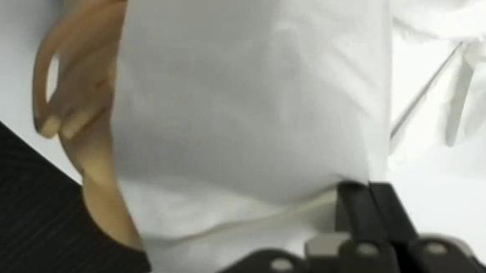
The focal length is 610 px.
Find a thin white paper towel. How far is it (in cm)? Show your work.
Location: (249, 114)
Edge pixels: (112, 130), (389, 81)
Apparent size = √((389 − 112)² + (130 − 81)²) = 281 px
Real size ≈ 7.8 cm
Distance = focal length × real size ÷ apparent size = 610 × 7.8 ÷ 281 = 16.9 cm
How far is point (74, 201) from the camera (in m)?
1.426
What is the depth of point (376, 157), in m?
0.167
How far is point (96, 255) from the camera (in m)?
1.539
